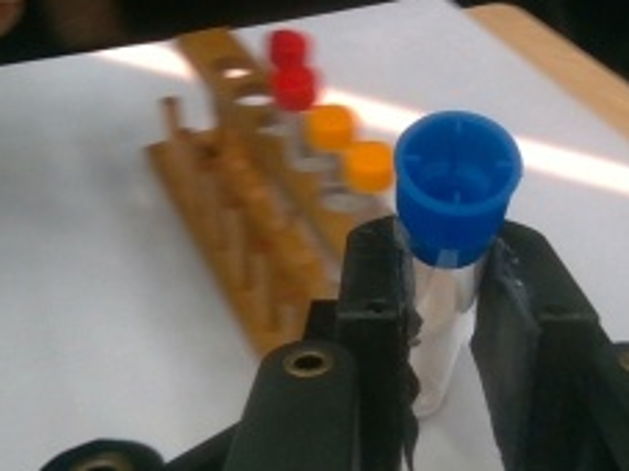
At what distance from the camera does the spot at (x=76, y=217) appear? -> 38.0 centimetres
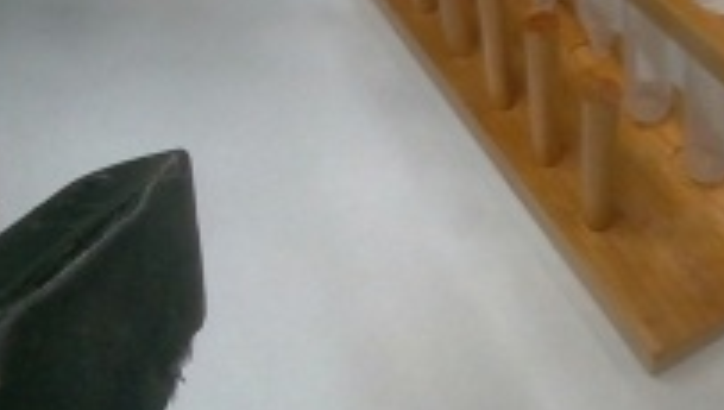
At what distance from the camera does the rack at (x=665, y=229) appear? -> 22.3 centimetres
